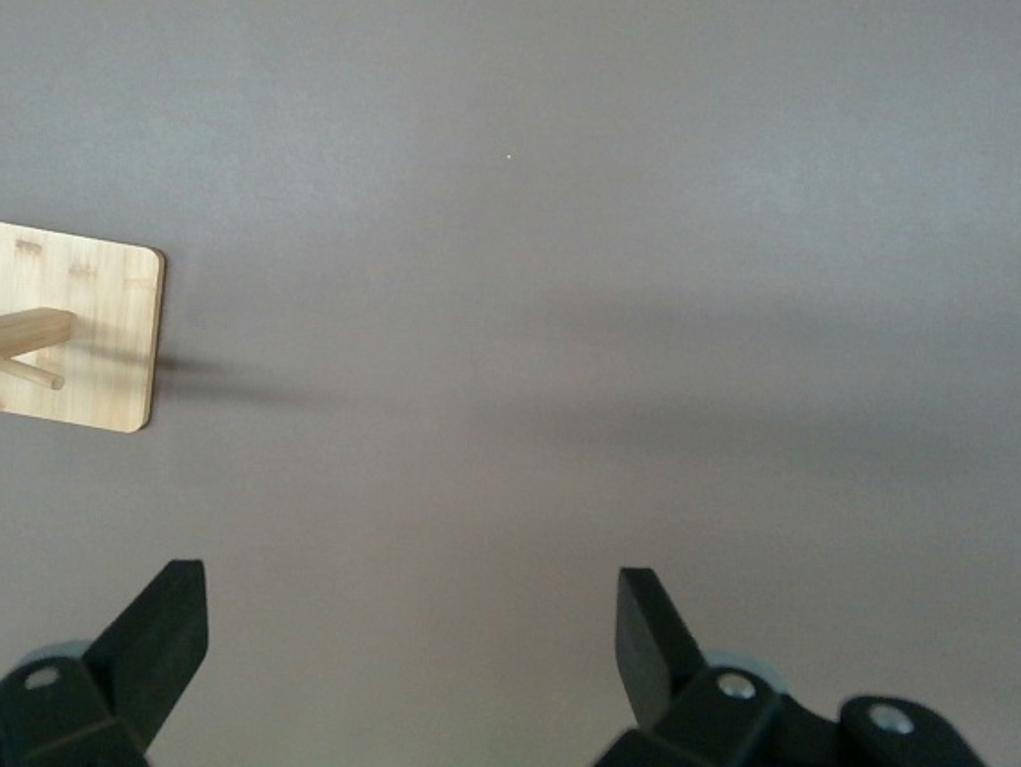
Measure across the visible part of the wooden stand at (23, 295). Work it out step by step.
Real size ≈ 15.9 cm
Opposite edges: (7, 411), (33, 229)
Size in the image = √((33 - 7)² + (411 - 229)²) = 184 px
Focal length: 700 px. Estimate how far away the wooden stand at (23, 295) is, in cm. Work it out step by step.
Depth = focal length × real size / size in the image = 700 × 15.9 / 184 = 60.5 cm
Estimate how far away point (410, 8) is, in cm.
55.8
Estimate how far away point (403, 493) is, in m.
0.62
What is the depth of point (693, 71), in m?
0.57
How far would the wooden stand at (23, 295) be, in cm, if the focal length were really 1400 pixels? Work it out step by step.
Depth = focal length × real size / size in the image = 1400 × 15.9 / 184 = 121.0 cm
